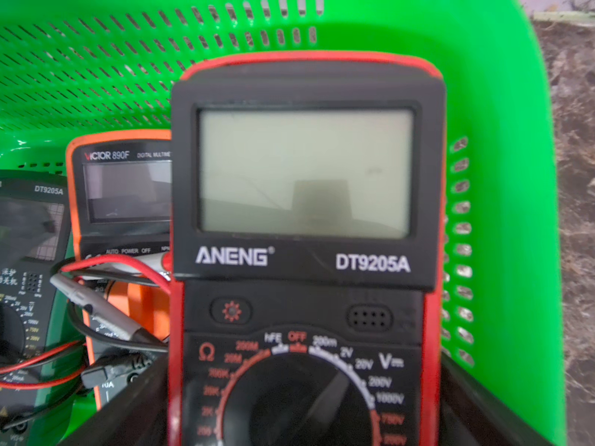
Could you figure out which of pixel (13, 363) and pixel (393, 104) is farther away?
pixel (13, 363)
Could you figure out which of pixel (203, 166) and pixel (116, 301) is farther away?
pixel (116, 301)
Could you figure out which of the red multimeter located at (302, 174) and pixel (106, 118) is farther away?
pixel (106, 118)
